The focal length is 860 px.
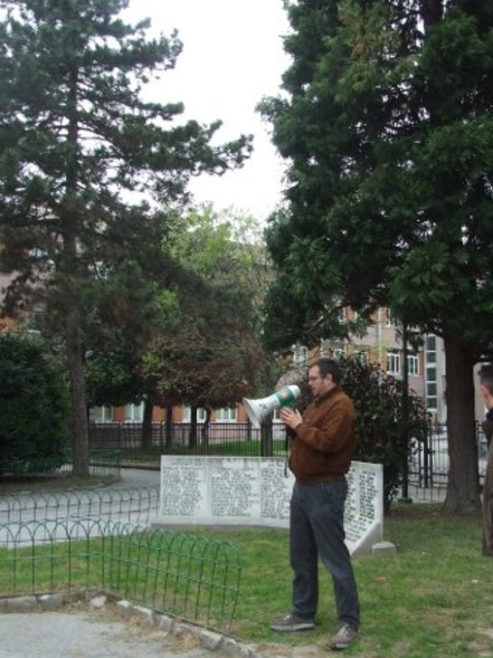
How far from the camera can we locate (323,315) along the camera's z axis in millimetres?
14167

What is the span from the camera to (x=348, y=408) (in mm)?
6276

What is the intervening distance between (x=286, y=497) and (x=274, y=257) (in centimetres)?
467

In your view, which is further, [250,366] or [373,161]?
[250,366]

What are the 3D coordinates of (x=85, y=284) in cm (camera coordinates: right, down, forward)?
(-399, -111, 2150)

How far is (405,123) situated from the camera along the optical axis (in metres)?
14.4

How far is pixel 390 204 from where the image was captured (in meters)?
13.1

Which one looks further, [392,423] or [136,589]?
[392,423]

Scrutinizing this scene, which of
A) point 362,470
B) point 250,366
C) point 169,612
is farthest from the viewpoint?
point 250,366

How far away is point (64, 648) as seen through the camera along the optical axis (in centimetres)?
681

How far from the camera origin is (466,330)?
12.9 meters

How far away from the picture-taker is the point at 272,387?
1110 inches

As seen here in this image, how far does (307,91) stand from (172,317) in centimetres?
1148

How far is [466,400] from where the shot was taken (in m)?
15.0

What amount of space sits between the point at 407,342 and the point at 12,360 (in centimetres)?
1244

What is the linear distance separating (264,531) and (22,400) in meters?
13.2

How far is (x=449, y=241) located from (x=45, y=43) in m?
13.7

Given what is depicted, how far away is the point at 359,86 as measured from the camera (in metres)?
13.2

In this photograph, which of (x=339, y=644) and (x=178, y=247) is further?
(x=178, y=247)

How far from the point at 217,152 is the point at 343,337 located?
35.7 feet

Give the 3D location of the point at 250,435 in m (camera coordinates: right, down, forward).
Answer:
(0.16, 3.69, 29.77)

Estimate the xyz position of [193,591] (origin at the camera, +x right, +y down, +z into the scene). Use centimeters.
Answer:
(-50, 253, 825)

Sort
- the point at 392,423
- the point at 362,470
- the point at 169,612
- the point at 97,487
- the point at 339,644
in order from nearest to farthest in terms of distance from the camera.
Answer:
the point at 339,644 < the point at 169,612 < the point at 362,470 < the point at 392,423 < the point at 97,487
